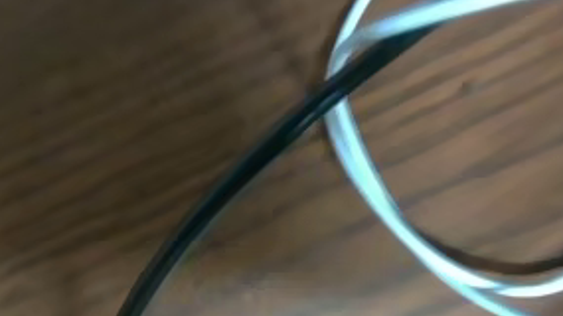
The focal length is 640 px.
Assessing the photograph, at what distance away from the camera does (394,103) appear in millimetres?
172

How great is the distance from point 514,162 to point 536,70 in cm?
2.6

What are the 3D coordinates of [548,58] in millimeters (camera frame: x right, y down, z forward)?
(72, -27, 177)

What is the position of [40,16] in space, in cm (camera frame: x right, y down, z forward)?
(-6.2, -3.6, 16.8)

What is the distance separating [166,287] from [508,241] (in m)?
0.091

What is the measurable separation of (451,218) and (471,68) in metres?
0.041

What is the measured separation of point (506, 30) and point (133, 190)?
0.108m

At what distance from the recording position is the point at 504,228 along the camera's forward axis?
171 mm

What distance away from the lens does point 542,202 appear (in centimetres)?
17.2

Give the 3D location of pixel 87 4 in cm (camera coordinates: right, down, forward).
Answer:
(-5.0, -3.9, 16.9)

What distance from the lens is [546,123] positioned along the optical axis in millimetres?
175

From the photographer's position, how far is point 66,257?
0.161 meters

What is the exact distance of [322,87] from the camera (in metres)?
0.171

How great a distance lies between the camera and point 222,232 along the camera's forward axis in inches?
6.49

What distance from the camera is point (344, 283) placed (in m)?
0.166

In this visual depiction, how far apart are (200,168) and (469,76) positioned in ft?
0.248

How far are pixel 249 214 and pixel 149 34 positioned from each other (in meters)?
0.053

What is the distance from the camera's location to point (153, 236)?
0.163 m
